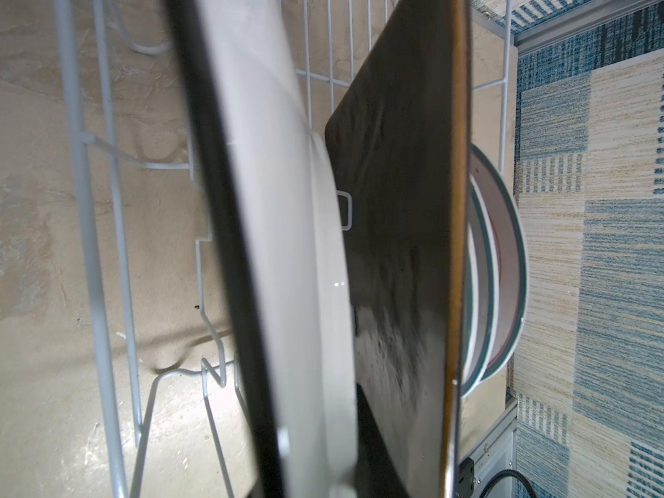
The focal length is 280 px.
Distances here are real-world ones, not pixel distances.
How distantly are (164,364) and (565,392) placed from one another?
74.3 centimetres

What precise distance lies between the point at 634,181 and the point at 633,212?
0.157ft

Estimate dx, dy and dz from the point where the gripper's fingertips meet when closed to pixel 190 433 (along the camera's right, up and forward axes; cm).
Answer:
(-11.8, -9.8, 14.4)

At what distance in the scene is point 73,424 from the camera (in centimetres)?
19.4

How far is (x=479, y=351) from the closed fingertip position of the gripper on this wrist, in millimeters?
96

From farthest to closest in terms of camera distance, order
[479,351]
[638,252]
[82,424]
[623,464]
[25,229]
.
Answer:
1. [623,464]
2. [638,252]
3. [82,424]
4. [25,229]
5. [479,351]

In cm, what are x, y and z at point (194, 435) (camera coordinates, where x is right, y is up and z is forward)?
(-11.8, -14.9, 24.2)

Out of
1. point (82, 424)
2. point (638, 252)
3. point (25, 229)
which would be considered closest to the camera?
point (25, 229)

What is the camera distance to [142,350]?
213mm

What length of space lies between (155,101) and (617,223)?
2.285ft

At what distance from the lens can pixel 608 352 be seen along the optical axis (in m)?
0.524

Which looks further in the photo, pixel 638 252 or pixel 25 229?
pixel 638 252

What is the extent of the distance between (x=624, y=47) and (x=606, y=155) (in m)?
0.159

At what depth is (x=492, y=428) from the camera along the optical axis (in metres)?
0.607

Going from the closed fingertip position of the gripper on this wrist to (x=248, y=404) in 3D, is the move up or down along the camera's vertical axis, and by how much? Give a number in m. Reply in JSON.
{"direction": "up", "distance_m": 0.018}

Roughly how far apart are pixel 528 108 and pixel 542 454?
0.713 meters

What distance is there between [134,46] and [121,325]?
0.185 metres

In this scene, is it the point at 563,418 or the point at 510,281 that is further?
the point at 563,418

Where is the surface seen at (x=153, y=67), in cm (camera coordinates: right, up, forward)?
(-13.0, 12.3, 19.8)

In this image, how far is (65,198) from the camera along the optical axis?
0.586 ft

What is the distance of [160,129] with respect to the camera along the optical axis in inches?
8.05

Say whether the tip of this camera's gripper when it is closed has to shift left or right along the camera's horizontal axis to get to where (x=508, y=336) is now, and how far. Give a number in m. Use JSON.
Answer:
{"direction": "right", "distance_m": 0.106}

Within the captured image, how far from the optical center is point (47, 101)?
169 mm

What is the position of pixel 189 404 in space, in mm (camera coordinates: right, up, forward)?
(-119, -121, 237)

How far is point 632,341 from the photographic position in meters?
0.496

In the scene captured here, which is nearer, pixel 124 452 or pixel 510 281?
pixel 510 281

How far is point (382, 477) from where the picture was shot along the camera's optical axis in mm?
62
